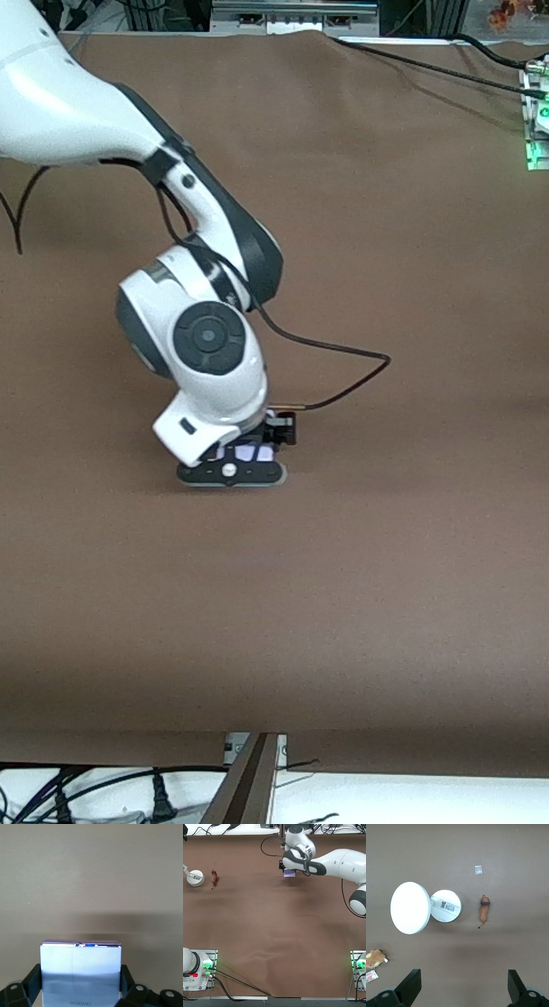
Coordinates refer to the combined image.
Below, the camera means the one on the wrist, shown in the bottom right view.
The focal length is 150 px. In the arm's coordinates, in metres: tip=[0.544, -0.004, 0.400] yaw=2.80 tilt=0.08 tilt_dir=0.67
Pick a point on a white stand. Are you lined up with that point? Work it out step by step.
White stand: pixel (412, 907)
Where the gripper would land: (476, 916)
Gap right in the picture ≈ -0.134 m
Gap up in the picture ≈ 0.060 m
Picture right, in the arm's axes = (cos(yaw), sin(yaw)) = (cos(2.80), sin(2.80)) = (-0.942, 0.335)
Picture up, in the arm's axes = (-sin(yaw), cos(yaw)) = (-0.335, -0.942)
Move = gap right × picture right + gap up × picture up = -0.134 × (-0.942, 0.335) + 0.060 × (-0.335, -0.942) = (0.106, -0.101) m
Target = tip + move = (0.544, -0.004) + (0.106, -0.101) = (0.650, -0.105) m
Length of the move = √(0.106² + (-0.101)²) = 0.146 m
Lined up (within 0.02 m)? 0.146 ≥ 0.02, so no
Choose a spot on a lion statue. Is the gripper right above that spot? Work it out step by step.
Lion statue: pixel (483, 911)
Where the gripper would land: (476, 916)
Gap right in the picture ≈ 0.029 m
Gap up in the picture ≈ 0.025 m
Picture right, in the arm's axes = (cos(yaw), sin(yaw)) = (cos(2.80), sin(2.80)) = (-0.942, 0.335)
Picture up, in the arm's axes = (-sin(yaw), cos(yaw)) = (-0.335, -0.942)
Move = gap right × picture right + gap up × picture up = 0.029 × (-0.942, 0.335) + 0.025 × (-0.335, -0.942) = (-0.036, -0.014) m
Target = tip + move = (0.544, -0.004) + (-0.036, -0.014) = (0.508, -0.018) m
Length of the move = √((-0.036)² + (-0.014)²) = 0.039 m
Lined up (within 0.02 m)? 0.039 ≥ 0.02, so no
